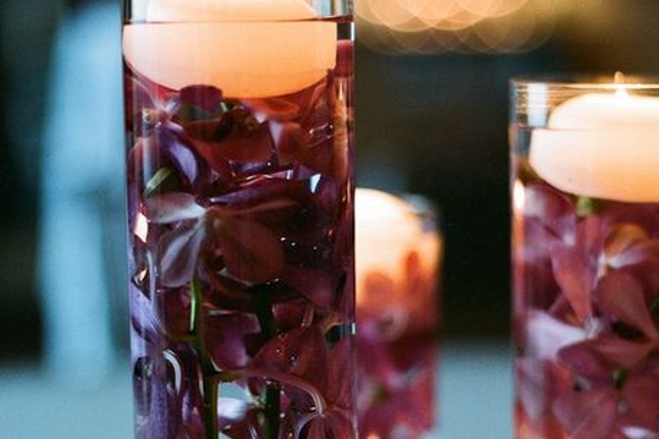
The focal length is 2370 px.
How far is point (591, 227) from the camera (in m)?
0.935
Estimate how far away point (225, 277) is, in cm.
85.0
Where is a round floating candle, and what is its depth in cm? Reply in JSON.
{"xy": [231, 39], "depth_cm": 83.9}
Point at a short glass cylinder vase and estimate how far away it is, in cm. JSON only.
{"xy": [242, 367], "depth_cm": 85.8}
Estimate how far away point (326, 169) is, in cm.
87.0
